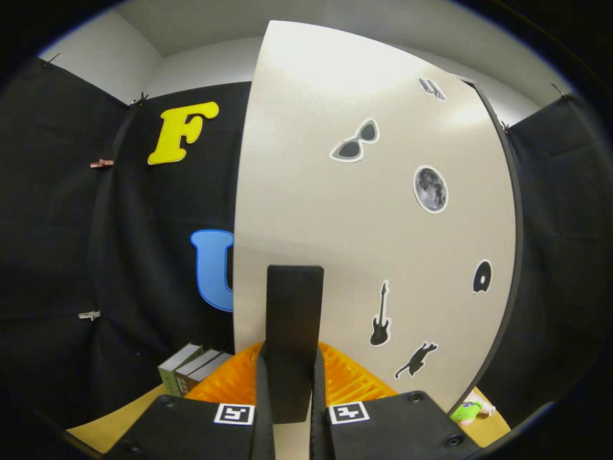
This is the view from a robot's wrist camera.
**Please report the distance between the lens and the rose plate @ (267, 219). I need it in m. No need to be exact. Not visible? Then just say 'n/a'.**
n/a

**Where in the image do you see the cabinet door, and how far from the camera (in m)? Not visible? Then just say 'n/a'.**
(372, 221), 0.16 m

